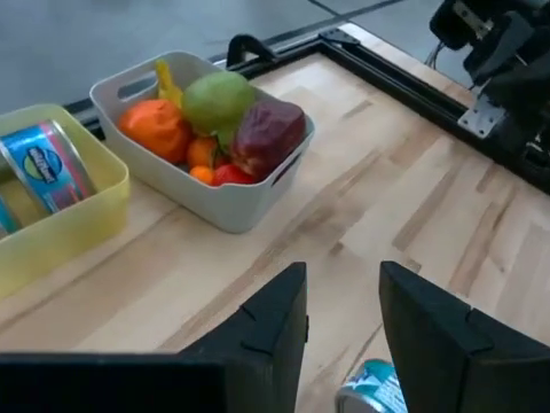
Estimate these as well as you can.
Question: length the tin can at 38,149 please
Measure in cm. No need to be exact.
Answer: Approximately 7 cm.

